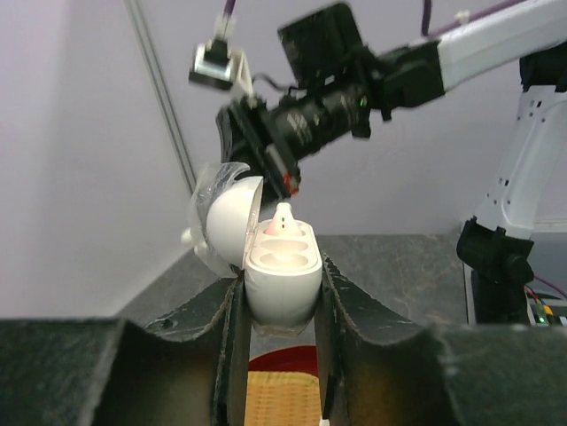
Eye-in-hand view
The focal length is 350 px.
(1) Am I right that the surface at (395, 324) is closer to the camera than the surface at (122, 272), or not? Reply YES or NO.
Solution: YES.
(2) depth check: the surface at (491, 59) beyond the surface at (109, 276)? Reply YES or NO.
Solution: NO.
(3) From this vantage point, how far off is the surface at (407, 177)? (Unit: cm)
Solution: 80.8 cm.
(4) From the camera, how far is the surface at (97, 278)? (Unit: cm)
Solution: 77.0 cm.
